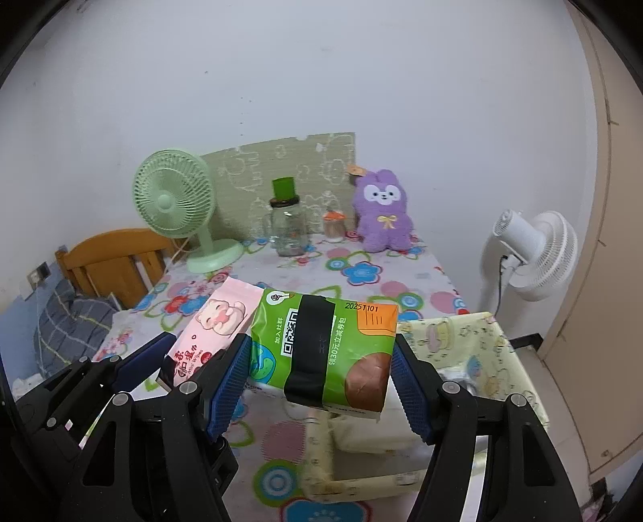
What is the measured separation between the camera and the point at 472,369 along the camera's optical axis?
0.778 feet

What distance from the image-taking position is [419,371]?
0.276ft

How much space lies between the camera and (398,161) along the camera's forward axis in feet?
1.969

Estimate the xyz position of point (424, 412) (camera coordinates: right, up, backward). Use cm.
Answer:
(3.4, -4.4, -6.6)

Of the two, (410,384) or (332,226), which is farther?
(332,226)

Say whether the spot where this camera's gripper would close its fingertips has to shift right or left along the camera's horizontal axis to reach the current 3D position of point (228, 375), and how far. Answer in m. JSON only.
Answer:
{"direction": "left", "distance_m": 0.035}

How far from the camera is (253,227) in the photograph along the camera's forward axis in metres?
0.719

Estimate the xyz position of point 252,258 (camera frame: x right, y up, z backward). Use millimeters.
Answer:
(-172, 42, -617)

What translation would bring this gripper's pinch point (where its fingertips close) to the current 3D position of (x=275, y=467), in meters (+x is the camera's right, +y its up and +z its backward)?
(-0.048, -0.167, -0.071)

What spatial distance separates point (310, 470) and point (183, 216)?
0.520m

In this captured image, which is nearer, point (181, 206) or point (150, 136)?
point (181, 206)

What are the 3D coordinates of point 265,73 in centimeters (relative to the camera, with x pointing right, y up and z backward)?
(-14.3, 53.1, -48.0)

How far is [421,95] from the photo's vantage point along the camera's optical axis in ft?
1.615

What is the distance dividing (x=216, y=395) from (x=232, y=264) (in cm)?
56.7

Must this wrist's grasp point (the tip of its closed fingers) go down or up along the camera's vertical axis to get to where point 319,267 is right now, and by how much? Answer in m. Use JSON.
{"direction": "up", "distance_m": 0.053}

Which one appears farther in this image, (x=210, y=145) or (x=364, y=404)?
(x=210, y=145)

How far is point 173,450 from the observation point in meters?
0.044

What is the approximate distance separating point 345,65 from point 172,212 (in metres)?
0.558

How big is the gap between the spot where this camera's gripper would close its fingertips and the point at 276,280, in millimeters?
401

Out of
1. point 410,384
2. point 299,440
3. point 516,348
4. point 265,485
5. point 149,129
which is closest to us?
point 410,384

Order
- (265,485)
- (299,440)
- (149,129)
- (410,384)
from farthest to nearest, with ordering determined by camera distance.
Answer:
(149,129) > (299,440) > (265,485) > (410,384)

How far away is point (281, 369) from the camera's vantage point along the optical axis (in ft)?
0.348

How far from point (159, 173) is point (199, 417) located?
0.529 m

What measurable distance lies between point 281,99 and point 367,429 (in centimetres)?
69.7

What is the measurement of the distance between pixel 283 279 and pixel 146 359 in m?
0.402

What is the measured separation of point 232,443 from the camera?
0.225 m

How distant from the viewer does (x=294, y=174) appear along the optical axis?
2.078 ft
